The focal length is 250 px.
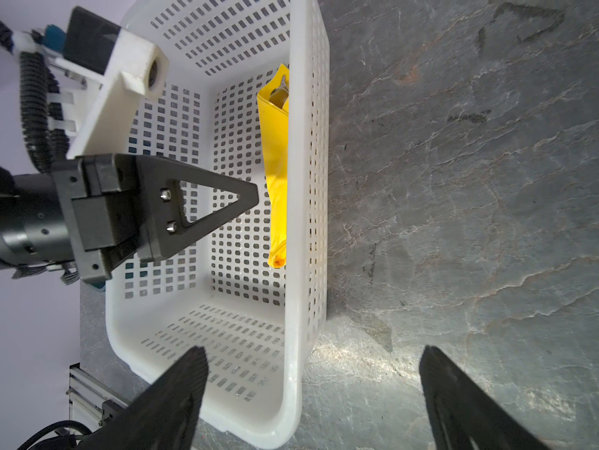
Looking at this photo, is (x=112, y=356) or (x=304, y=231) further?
(x=112, y=356)

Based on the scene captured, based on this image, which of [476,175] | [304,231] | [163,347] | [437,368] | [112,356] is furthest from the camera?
[112,356]

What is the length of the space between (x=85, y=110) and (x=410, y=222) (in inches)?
9.61

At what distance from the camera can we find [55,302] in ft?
2.116

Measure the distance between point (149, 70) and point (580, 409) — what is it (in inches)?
13.42

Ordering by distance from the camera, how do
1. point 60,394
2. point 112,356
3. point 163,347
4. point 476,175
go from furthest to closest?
point 60,394 → point 112,356 → point 163,347 → point 476,175

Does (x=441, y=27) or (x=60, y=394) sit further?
(x=60, y=394)

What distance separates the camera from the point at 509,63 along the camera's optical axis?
0.171 m

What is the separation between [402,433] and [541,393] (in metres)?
0.108

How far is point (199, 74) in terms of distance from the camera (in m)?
0.338

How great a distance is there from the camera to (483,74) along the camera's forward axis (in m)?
0.180

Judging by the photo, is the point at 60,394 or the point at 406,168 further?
the point at 60,394

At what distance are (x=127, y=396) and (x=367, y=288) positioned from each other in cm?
53.4

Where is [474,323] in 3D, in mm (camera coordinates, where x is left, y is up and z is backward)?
(-132, -69, -186)

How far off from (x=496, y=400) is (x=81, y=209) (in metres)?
0.292

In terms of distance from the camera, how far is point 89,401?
602mm

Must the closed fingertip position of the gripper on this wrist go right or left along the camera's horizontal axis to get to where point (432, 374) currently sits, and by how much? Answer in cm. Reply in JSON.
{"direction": "right", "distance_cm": 4.0}

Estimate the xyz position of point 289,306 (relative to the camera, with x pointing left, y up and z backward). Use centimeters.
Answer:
(0.5, -4.6, -15.5)

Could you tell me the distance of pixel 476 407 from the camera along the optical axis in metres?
0.063

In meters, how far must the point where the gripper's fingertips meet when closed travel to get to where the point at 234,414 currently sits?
0.122

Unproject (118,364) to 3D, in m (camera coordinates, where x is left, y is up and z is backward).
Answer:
(0.354, -0.256, -0.527)

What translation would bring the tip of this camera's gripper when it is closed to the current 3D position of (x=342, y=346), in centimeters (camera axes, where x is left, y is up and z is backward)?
(-3.8, -6.3, -15.2)

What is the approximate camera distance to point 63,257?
0.547 feet

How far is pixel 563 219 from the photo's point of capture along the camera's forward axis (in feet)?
0.513

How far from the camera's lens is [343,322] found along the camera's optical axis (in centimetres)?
24.7

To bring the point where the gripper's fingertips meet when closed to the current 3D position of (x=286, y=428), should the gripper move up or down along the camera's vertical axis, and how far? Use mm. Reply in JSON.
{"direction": "down", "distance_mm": 69}

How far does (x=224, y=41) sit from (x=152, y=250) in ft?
0.780
